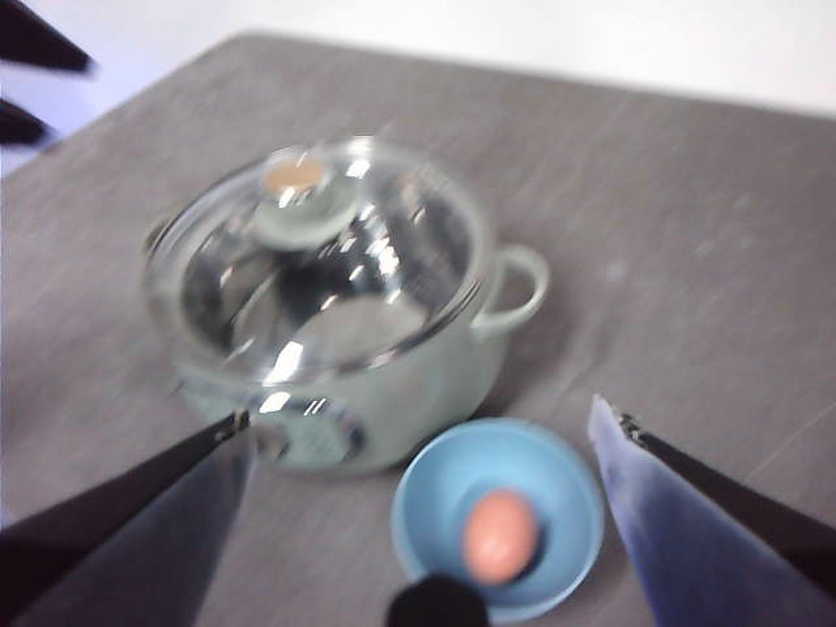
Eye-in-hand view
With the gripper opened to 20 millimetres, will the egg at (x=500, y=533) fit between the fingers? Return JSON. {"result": false}
